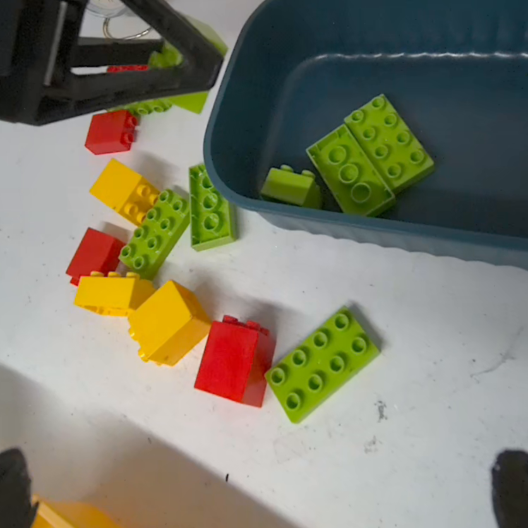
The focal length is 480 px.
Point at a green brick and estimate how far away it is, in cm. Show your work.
Position in the image: (316, 369)
Opposite edges: (279, 400), (362, 329)
Size in the image = √((362 - 279)² + (400 - 329)²) = 109 px
Actual size ≈ 6.2 cm
Distance = focal length · actual size / size in the image = 480 · 6.2 / 109 = 27.3 cm
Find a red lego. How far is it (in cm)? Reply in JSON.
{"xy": [236, 360], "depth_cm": 27.4}
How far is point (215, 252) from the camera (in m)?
0.345
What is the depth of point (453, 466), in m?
0.243
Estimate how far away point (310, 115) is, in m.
0.357
